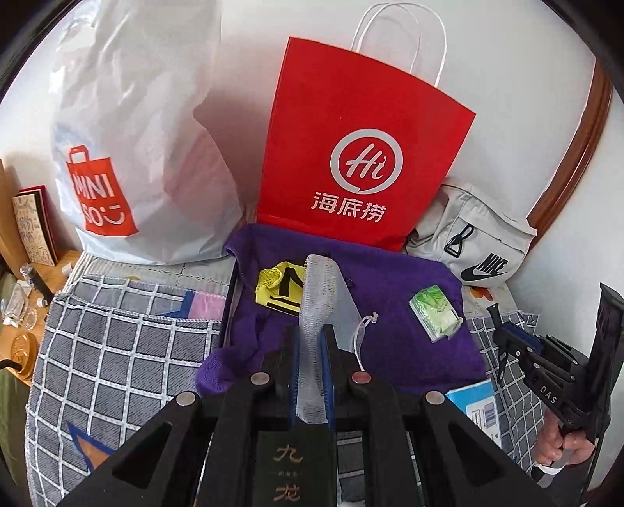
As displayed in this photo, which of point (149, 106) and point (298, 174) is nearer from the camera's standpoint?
point (149, 106)

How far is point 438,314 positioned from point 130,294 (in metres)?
0.40

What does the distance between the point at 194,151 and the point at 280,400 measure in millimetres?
205

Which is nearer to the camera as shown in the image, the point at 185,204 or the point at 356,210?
the point at 185,204

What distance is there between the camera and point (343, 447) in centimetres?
19.1

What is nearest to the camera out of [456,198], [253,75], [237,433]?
[237,433]

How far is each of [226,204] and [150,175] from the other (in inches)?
4.72

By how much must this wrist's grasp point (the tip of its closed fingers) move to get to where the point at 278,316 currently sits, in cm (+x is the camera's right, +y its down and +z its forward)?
(-3.3, 1.6, 13.4)

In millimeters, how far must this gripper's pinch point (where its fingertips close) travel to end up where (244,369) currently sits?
119

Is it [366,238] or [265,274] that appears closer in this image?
[265,274]

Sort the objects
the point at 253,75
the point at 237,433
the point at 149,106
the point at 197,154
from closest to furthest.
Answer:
the point at 237,433
the point at 149,106
the point at 197,154
the point at 253,75

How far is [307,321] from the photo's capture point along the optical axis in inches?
5.16

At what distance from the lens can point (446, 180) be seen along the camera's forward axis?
1.006 ft

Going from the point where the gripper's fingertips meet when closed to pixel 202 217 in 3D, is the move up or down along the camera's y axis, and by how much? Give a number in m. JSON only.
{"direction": "up", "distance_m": 0.092}

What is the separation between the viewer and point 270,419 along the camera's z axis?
0.209 feet

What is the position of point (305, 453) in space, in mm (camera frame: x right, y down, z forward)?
(-2, 131, 136)

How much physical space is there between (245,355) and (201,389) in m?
0.06

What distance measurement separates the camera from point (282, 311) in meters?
0.27

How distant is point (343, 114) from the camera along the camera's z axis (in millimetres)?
200

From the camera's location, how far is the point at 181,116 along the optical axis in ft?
0.45

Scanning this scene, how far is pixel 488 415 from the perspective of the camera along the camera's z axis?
7.08 inches

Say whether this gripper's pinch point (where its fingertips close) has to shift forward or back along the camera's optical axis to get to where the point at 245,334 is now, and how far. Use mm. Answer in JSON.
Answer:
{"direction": "forward", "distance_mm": 100}

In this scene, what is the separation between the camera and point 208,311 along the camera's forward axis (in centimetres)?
25.0

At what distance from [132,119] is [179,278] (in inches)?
7.65

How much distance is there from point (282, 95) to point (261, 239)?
0.18 meters

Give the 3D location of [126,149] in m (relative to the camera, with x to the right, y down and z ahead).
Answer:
(-0.138, -0.092, 0.125)

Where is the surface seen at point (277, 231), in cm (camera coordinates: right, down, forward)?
(-4.0, -5.2, 30.7)
